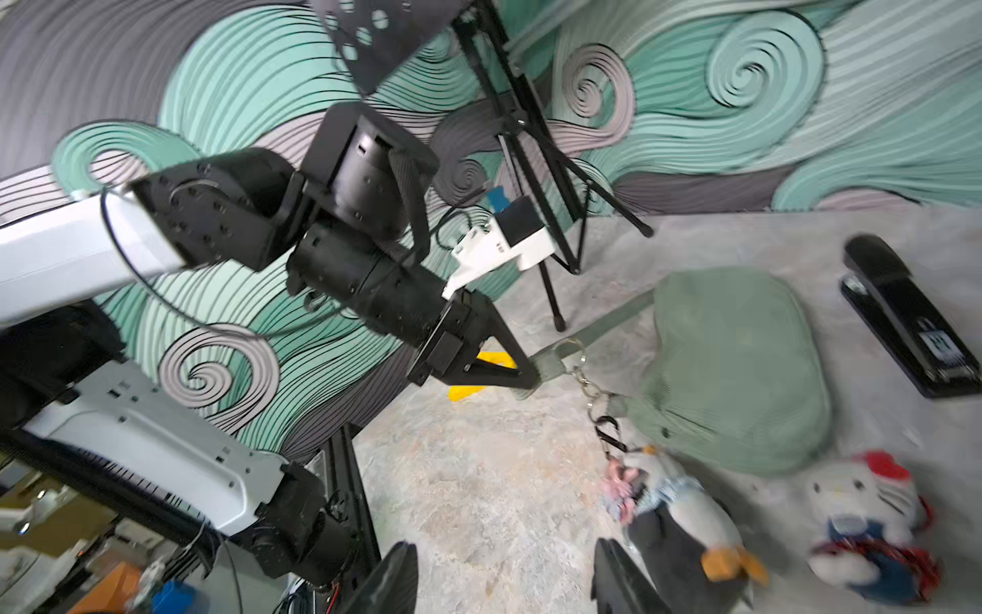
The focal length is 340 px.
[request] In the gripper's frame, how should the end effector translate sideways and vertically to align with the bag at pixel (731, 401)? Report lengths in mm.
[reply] right 223 and down 142
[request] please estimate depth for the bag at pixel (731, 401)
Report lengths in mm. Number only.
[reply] 335
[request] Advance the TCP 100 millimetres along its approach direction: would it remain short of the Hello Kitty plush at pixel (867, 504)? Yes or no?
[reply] No.
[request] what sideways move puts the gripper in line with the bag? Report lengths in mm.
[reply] right 223
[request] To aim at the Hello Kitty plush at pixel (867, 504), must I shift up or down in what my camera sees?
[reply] down
